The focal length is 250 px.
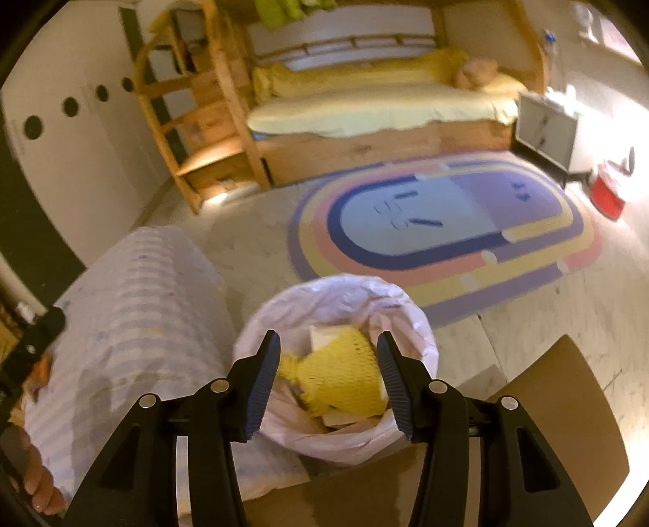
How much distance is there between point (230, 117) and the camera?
1.26 meters

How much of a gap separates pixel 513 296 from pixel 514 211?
44.7cm

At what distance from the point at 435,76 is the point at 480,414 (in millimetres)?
2402

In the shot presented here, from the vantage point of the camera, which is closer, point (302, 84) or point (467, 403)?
point (467, 403)

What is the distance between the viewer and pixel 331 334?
45.2 centimetres

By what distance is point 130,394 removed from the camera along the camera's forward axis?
6.28 inches

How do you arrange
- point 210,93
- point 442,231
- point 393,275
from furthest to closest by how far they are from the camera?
point 210,93
point 442,231
point 393,275

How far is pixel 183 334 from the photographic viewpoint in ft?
0.90

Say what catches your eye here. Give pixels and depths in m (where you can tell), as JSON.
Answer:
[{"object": "lined trash bin", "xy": [407, 309], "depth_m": 0.333}, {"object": "yellow foam net", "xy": [341, 376]}]

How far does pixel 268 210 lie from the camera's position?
1.13 meters

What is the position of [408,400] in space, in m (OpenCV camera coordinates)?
(0.028, 0.045, 0.072)

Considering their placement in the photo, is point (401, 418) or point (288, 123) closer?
point (401, 418)

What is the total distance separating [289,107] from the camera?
3.536ft

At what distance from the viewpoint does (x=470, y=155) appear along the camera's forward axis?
1.16 metres

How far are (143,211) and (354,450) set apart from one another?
6.656ft

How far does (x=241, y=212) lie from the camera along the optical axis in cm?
118.4

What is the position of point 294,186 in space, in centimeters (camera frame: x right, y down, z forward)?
(-15.4, -39.1, 123.9)

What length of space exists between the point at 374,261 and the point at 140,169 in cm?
193.4
